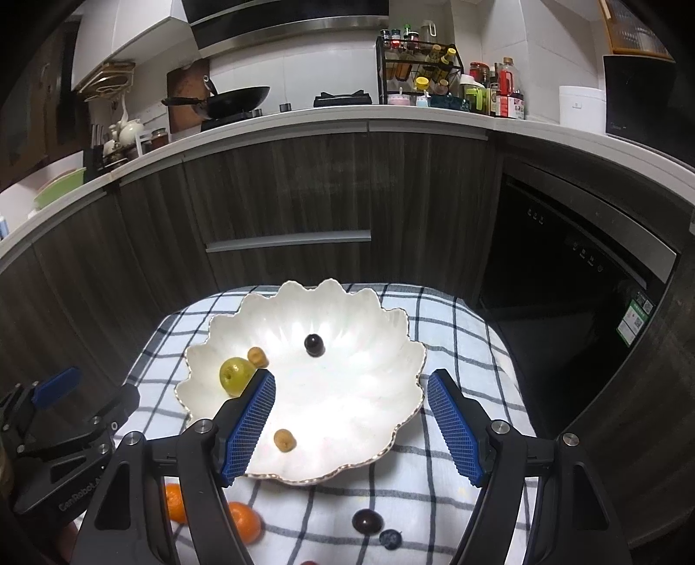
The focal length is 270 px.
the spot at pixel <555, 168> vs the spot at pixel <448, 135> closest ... the spot at pixel <555, 168>
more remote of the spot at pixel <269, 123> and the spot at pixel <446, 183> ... the spot at pixel <446, 183>
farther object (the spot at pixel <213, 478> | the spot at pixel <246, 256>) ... the spot at pixel <246, 256>
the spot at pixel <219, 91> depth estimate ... 91 centimeters
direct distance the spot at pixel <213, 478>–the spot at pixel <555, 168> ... 68 centimeters
